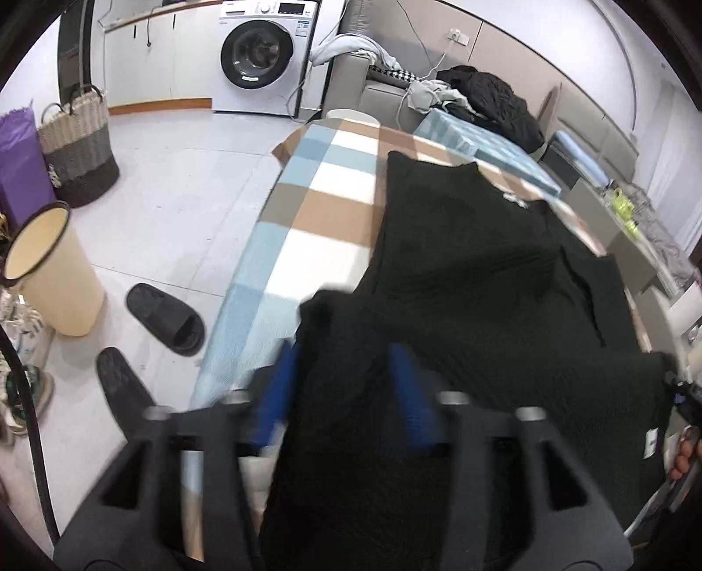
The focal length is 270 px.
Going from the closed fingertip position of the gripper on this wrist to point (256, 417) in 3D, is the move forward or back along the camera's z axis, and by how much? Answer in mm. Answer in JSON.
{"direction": "back", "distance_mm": 64}

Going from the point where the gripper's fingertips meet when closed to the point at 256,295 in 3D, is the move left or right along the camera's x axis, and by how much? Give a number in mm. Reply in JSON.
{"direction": "left", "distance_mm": 59}

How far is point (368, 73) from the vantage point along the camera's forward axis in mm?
1382

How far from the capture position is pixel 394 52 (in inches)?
60.56

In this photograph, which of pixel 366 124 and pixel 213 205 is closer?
pixel 366 124

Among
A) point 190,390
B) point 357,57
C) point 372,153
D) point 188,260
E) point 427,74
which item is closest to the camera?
point 372,153

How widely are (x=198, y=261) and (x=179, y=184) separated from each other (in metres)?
0.55

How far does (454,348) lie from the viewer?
0.505 feet

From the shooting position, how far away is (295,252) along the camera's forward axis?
220 millimetres

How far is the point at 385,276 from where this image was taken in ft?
0.61

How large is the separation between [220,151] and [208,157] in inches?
3.92

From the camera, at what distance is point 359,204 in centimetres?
27.9

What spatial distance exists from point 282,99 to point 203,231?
1.33m

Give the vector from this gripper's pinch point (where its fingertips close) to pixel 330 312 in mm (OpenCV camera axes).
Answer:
(-5, -15, 25)

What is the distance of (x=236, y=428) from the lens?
0.06m

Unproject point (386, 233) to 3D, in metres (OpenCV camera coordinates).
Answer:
(0.039, -0.036, 0.219)

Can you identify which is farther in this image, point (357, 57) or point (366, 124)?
point (357, 57)

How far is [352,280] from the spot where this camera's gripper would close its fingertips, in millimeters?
93

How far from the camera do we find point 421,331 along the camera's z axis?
160 millimetres

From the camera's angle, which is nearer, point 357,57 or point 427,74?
point 357,57

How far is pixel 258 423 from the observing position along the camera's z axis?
0.211 feet

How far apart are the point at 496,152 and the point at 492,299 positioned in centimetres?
117.7

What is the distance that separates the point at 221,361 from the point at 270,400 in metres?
0.09

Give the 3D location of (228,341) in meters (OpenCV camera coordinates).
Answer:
(-0.072, 0.041, 0.161)

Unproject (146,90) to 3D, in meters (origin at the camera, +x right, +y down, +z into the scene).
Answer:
(-1.706, -1.658, 1.466)

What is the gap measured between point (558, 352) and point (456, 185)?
22.7 centimetres

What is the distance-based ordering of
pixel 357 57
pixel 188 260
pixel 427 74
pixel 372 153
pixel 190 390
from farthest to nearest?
pixel 427 74, pixel 357 57, pixel 188 260, pixel 190 390, pixel 372 153
